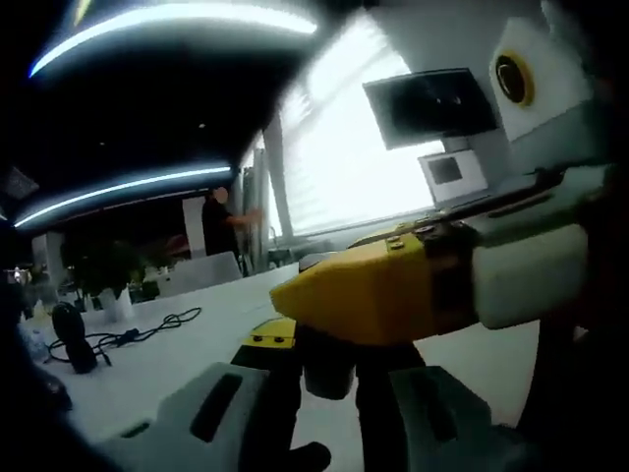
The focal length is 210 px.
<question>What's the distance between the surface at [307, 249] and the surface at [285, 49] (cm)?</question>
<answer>224.8cm</answer>
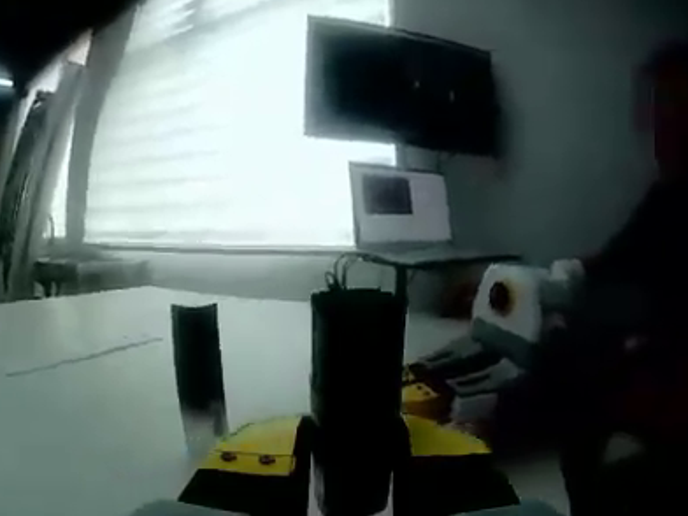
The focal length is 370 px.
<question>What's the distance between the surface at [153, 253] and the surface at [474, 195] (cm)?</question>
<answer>146.6cm</answer>
